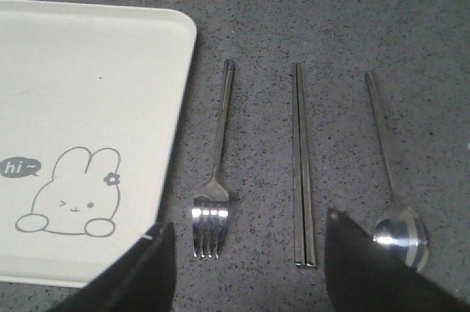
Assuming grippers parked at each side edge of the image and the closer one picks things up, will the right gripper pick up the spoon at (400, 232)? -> yes
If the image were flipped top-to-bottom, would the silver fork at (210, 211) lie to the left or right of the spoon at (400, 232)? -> left
